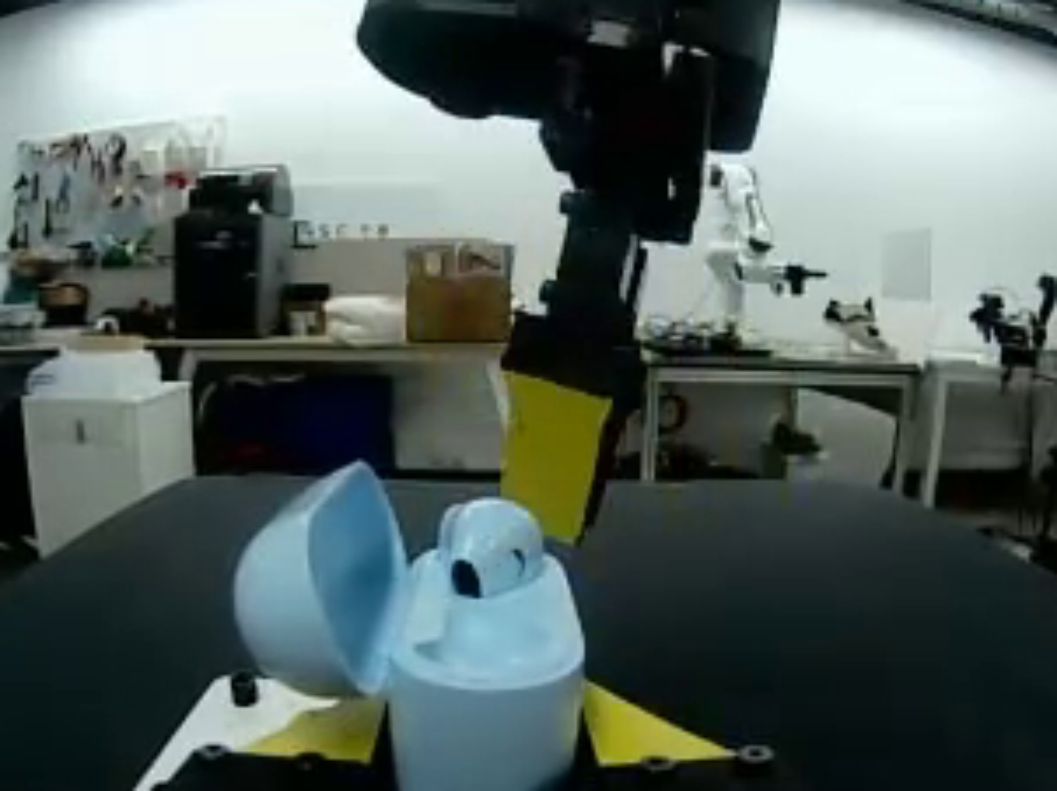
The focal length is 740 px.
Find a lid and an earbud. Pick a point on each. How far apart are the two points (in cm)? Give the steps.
Lid: pixel (341, 516), depth: about 10.2 cm
Earbud: pixel (488, 540), depth: about 10.4 cm
Offset in the image plane: about 2.1 cm
Depth offset = 10.4 - 10.2 = 0.2 cm
Total distance = sqrt(offset in the image plane^2 + depth offset^2) = sqrt(2.1^2 + 0.2^2) = 2.1 cm
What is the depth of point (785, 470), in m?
2.811
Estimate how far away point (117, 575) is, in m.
0.415
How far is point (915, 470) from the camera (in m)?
2.779
